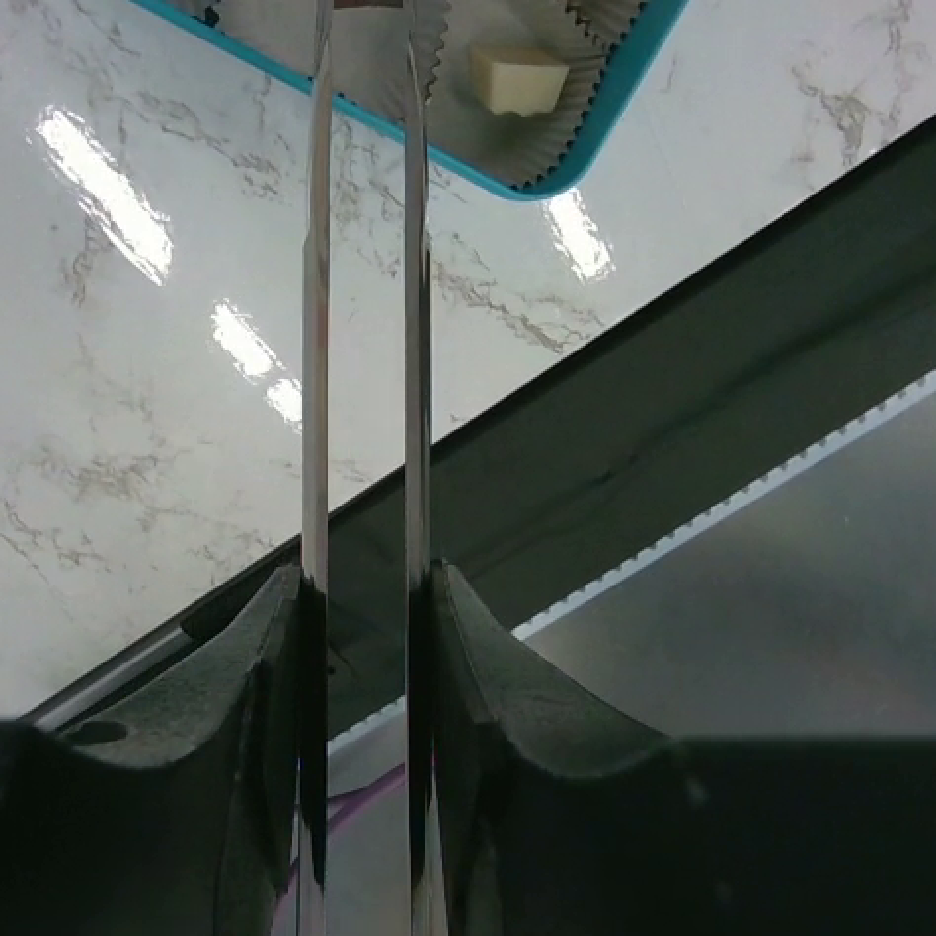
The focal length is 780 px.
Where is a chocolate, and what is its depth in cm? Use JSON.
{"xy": [520, 74], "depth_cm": 25.2}
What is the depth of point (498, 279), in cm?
31.7
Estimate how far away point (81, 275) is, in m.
0.287
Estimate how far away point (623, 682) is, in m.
0.460
